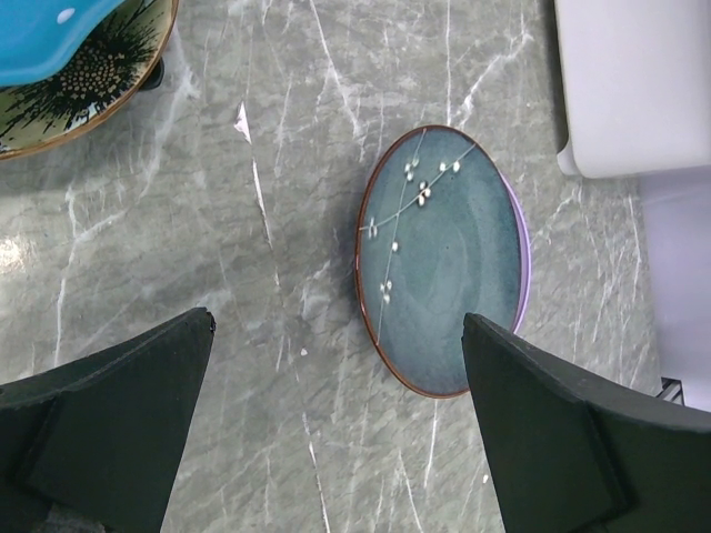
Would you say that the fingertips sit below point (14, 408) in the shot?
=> no
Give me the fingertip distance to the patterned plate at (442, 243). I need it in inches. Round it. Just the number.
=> 9
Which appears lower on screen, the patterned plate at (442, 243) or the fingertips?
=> the fingertips
